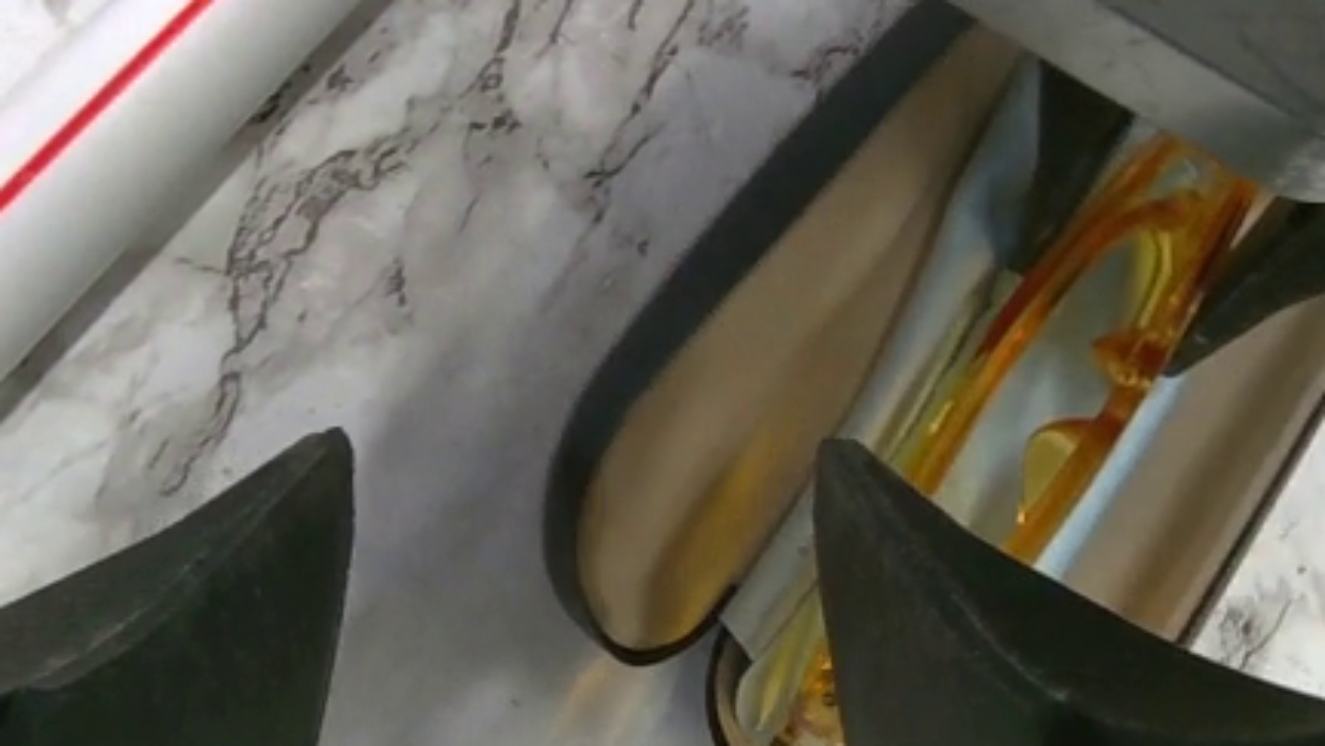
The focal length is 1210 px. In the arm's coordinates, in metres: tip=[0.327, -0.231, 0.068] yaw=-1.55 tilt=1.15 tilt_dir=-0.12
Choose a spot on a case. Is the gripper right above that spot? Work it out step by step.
Case: pixel (676, 501)
Spot straight below the gripper: (496, 508)
Error right in the picture: about 0.022 m
Error up in the picture: about 0.000 m
Picture right, in the arm's axes = (cos(yaw), sin(yaw)) = (cos(-1.55), sin(-1.55)) = (0.021, -1.000)
Picture up, in the arm's axes = (-sin(yaw), cos(yaw)) = (1.000, 0.021)
Move = error right * picture right + error up * picture up = 0.022 * (0.021, -1.000) + 0.000 * (1.000, 0.021) = (0.000, -0.022) m
Target = tip + move = (0.327, -0.231) + (0.000, -0.022) = (0.327, -0.253) m
Length of the move = sqrt(0.000^2 + (-0.022)^2) = 0.022 m
Lined up (within 0.02 m)? 0.022 >= 0.02, so no
